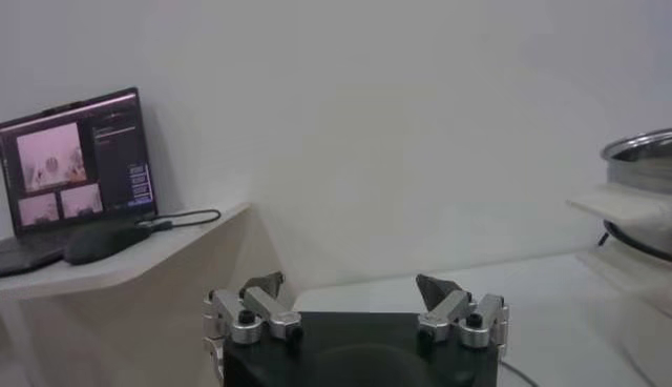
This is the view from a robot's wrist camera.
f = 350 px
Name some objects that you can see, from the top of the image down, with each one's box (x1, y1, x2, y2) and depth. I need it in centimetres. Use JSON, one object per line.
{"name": "black laptop", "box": [0, 88, 156, 277], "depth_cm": 72.2}
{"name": "silver metal pot", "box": [602, 129, 672, 258], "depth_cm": 36.0}
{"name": "black cable", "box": [135, 209, 222, 232], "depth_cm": 53.9}
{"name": "black cable", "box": [604, 221, 672, 262], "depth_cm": 31.9}
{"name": "black computer mouse", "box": [64, 222, 152, 265], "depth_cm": 42.5}

